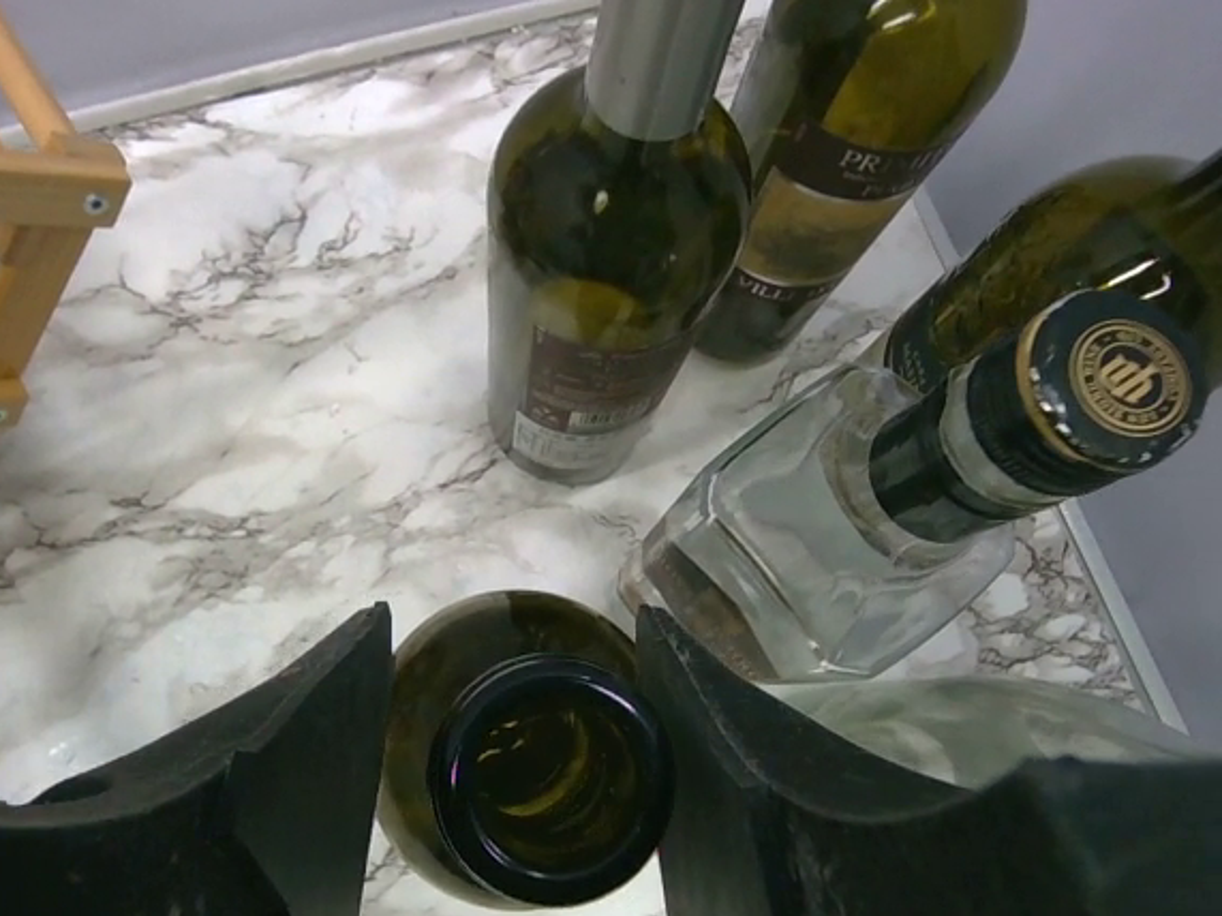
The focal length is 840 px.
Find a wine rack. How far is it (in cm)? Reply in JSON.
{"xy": [35, 202], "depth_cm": 23.5}
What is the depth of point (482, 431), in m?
0.406
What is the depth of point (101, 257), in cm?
41.3
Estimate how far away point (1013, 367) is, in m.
0.125
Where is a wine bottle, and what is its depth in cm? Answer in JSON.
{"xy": [859, 90], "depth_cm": 24.5}
